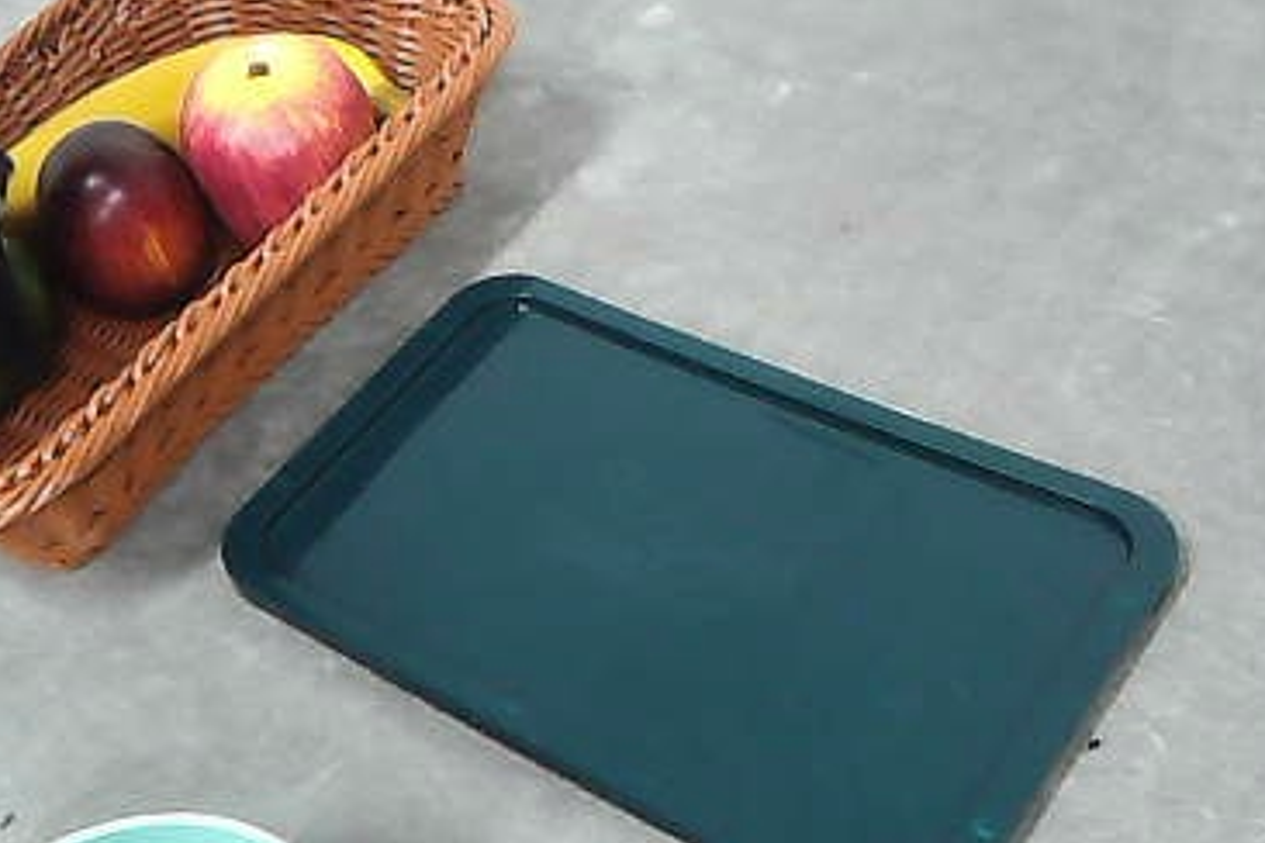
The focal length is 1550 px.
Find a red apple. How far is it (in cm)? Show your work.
Position in the image: (278, 108)
Endpoints: (202, 180), (333, 57)
Size in pixels = √((333 - 202)² + (180 - 57)²) = 180 px
Physical size ≈ 6.1 cm
Depth = focal length · physical size / size in pixels = 1550 · 6.1 / 180 = 52.5 cm
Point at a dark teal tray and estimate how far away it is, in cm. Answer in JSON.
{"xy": [800, 623], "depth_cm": 45.9}
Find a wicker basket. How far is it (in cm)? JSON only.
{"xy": [57, 478], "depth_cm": 46.1}
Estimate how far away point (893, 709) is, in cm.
43.6
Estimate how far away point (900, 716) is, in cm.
43.3
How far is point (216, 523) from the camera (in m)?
0.52
